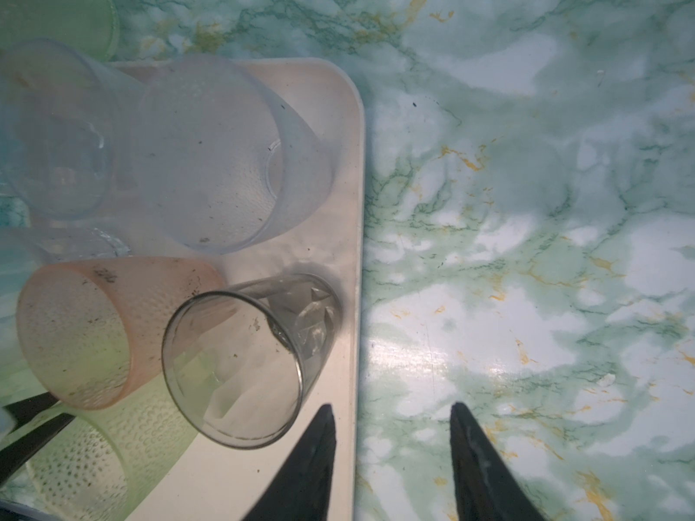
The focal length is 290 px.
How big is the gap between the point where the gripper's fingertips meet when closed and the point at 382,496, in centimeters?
18.2

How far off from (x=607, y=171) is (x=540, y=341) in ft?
0.336

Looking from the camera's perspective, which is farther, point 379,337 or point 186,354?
point 379,337

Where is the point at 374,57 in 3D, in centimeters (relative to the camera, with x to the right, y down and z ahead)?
(1.7, -11.7, 17.6)

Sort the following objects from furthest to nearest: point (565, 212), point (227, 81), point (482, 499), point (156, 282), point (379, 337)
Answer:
point (379, 337) → point (156, 282) → point (565, 212) → point (227, 81) → point (482, 499)

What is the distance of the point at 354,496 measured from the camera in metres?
0.236

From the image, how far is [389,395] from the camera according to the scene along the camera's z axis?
21.2 cm

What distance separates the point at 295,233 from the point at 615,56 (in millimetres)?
211

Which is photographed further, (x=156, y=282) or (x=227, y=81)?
(x=156, y=282)

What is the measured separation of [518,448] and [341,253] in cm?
17.4

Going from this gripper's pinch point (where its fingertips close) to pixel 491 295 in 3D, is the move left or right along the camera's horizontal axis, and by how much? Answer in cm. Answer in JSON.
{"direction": "right", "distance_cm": 7.9}

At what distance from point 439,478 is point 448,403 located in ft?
0.187

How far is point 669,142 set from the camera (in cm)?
13.3

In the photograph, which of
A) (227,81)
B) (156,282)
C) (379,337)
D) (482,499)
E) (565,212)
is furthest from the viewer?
(379,337)

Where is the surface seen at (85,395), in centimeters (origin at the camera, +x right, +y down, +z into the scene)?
(-13.8, 6.7, 18.3)

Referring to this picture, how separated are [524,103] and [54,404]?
0.998ft

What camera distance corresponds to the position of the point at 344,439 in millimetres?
226

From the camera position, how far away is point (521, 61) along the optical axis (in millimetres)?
150

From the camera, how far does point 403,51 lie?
0.558 feet

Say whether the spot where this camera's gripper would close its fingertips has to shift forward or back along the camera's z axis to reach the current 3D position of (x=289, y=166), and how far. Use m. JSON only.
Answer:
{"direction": "forward", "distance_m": 0.025}

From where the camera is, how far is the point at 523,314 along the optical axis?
17.3 cm

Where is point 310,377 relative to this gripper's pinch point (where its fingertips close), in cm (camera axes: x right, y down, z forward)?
(-3.0, 0.4, 4.9)

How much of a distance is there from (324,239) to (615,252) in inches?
7.04

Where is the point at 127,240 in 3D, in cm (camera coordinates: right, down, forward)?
(-16.8, -1.5, 25.7)

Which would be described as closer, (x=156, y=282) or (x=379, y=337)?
(x=156, y=282)

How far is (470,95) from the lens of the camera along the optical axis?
0.162 m

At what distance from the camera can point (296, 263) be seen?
0.214m
